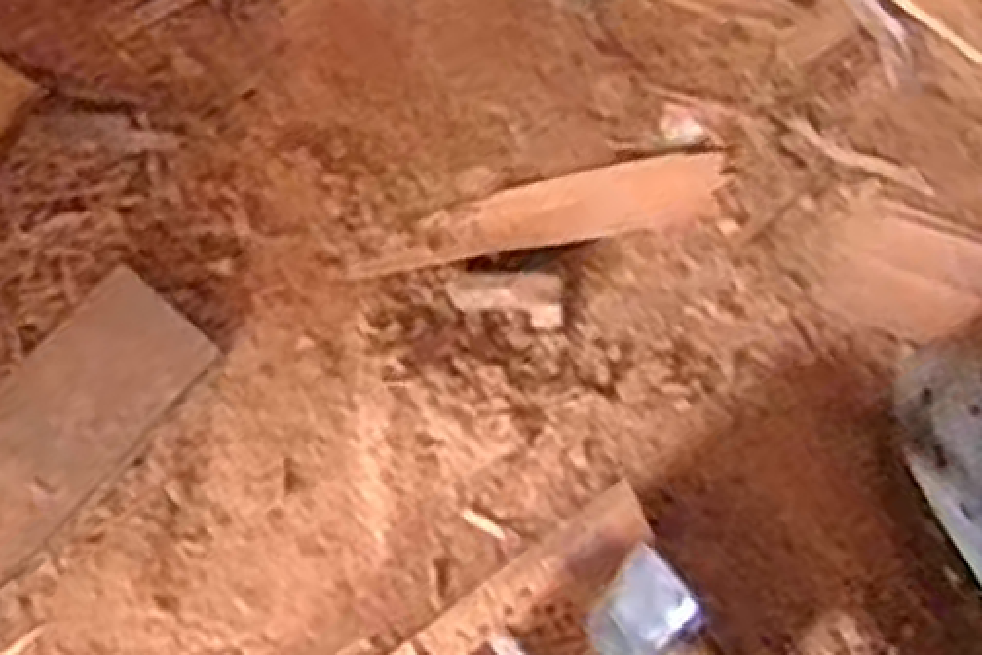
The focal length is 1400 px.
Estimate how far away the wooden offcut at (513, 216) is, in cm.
90.4
